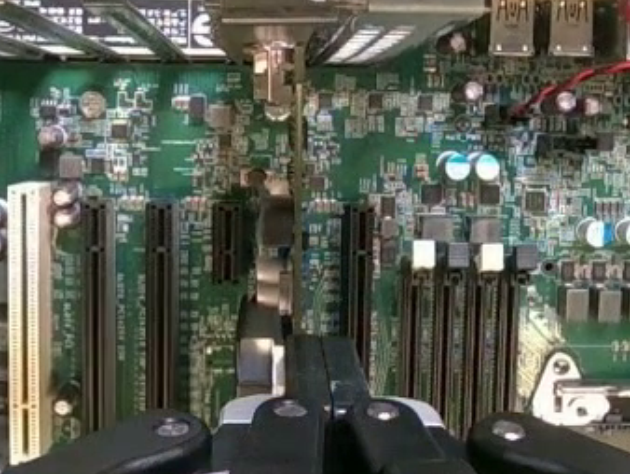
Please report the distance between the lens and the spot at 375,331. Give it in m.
0.242 metres
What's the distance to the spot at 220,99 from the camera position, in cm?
22.8 centimetres
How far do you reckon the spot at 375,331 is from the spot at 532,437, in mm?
131 millimetres
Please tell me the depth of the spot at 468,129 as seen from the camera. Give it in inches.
9.2 inches
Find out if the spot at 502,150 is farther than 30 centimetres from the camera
no
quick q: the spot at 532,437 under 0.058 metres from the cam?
no
